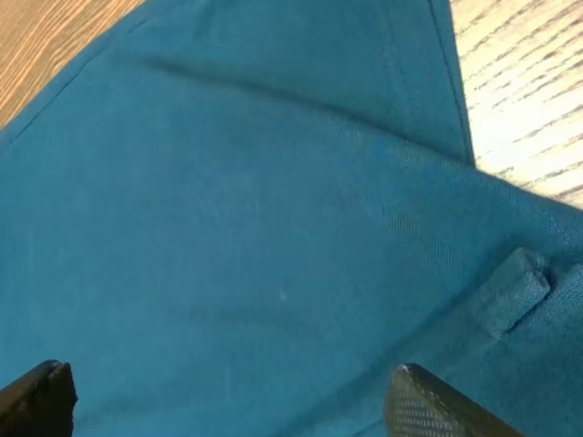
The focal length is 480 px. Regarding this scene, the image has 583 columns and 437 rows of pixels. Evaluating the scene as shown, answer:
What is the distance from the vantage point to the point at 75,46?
31.9cm

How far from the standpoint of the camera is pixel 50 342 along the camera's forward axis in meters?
0.33

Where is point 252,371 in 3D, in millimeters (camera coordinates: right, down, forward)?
(-21, 81, 252)

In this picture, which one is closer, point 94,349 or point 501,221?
point 501,221

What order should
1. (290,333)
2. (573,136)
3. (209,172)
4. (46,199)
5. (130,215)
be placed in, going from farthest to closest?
(46,199), (130,215), (209,172), (290,333), (573,136)

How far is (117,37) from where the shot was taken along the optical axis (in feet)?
0.95

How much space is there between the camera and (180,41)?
27.1cm

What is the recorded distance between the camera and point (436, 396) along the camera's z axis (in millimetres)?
79

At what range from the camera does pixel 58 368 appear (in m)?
0.08

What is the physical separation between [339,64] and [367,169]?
0.173 feet

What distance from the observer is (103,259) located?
30.4 centimetres

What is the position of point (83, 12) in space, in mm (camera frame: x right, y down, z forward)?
(-145, -144, 315)

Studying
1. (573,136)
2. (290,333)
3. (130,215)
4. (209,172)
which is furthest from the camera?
(130,215)

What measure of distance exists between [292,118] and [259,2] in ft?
0.22

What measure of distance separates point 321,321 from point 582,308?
0.341 feet

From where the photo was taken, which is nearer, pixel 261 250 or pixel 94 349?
pixel 261 250

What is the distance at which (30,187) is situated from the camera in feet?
1.11

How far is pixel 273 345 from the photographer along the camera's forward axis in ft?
0.81

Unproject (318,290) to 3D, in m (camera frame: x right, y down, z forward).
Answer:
(0.012, 0.035, 0.235)

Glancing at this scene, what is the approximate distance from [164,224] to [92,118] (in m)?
0.10

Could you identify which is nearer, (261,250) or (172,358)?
(261,250)

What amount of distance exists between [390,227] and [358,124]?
1.93 inches

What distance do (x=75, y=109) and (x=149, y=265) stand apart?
124 mm
